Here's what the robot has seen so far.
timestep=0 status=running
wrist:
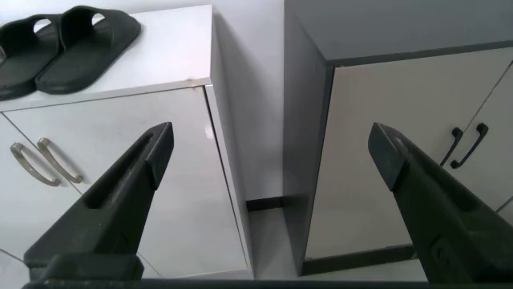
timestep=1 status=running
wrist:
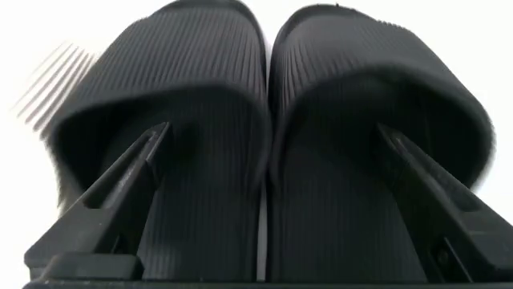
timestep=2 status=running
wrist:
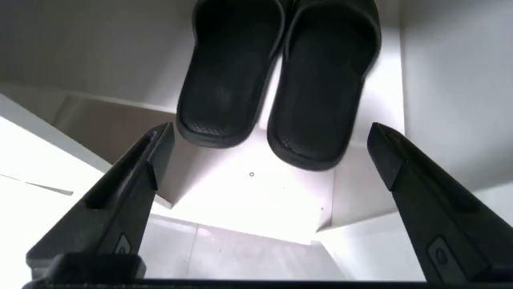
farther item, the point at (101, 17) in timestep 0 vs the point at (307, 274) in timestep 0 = The point at (307, 274) in timestep 0.
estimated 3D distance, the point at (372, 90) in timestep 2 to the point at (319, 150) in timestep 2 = 8.3 centimeters.
